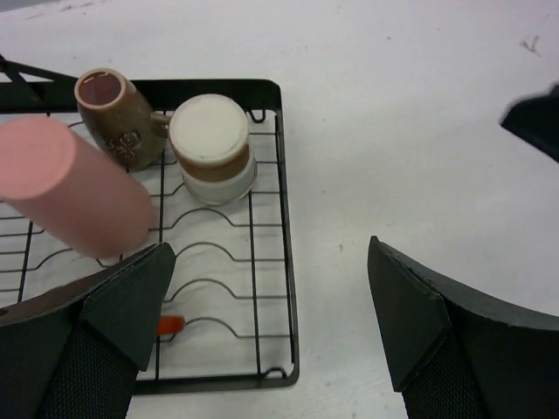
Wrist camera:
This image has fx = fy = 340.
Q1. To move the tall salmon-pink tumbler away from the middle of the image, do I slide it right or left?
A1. left

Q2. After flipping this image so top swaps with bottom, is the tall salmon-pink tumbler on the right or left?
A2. left

